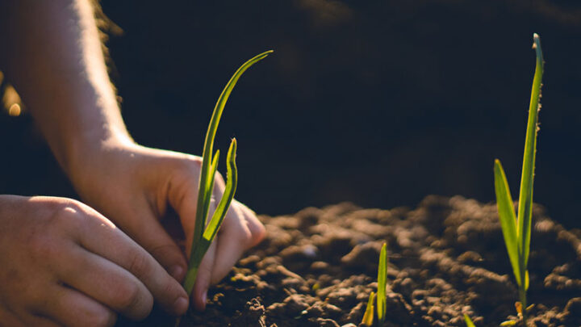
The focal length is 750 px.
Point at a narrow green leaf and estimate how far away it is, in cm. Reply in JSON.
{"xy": [530, 161], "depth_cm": 41.9}
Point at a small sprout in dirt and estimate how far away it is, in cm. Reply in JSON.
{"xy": [525, 198], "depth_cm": 42.9}
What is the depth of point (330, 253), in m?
0.620
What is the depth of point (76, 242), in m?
0.434
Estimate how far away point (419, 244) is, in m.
0.631
